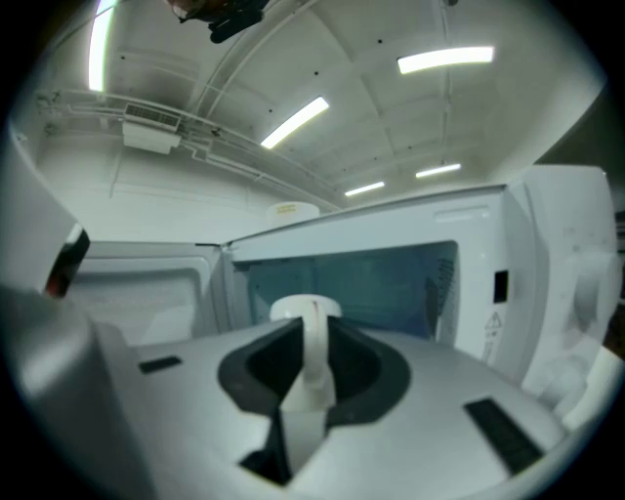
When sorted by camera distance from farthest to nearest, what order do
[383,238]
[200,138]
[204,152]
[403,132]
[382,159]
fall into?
[382,159], [403,132], [204,152], [200,138], [383,238]

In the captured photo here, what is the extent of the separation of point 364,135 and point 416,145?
1.609 m

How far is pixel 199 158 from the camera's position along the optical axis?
2.007 m

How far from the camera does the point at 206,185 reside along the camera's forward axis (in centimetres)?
238.6

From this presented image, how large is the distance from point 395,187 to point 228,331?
5714 millimetres

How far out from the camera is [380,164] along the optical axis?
4046mm

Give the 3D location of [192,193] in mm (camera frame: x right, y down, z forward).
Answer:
(-2286, -983, 2174)

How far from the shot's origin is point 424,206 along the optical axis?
84 millimetres

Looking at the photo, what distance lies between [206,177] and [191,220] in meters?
0.954

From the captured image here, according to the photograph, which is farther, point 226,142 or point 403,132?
point 403,132

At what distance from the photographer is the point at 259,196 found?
3.349 metres

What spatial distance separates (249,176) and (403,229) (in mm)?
3431

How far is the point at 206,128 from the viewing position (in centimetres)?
190.5

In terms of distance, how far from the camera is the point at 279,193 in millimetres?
3870

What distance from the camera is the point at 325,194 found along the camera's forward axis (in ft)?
17.318

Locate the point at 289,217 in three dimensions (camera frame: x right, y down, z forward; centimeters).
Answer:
(-4.1, -4.6, 22.3)

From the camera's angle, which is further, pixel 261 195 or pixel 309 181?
pixel 309 181
